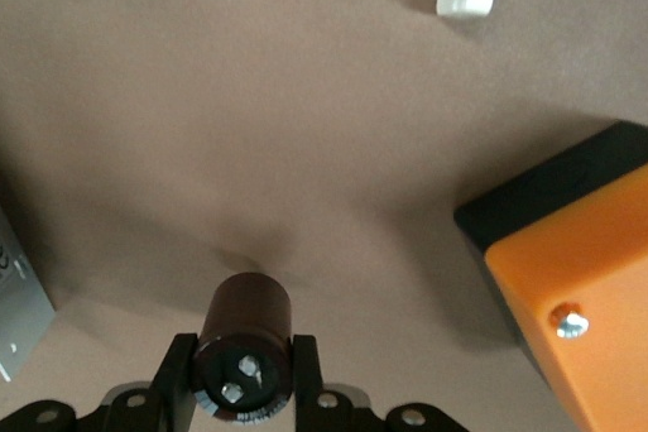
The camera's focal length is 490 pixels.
the capacitor at column 243, row 360 grasp width (centimetres) = 2.6
estimated depth of the capacitor at column 243, row 360 (centimetres) = 13.7
the capacitor at column 243, row 360 actual length (centimetres) = 5.0
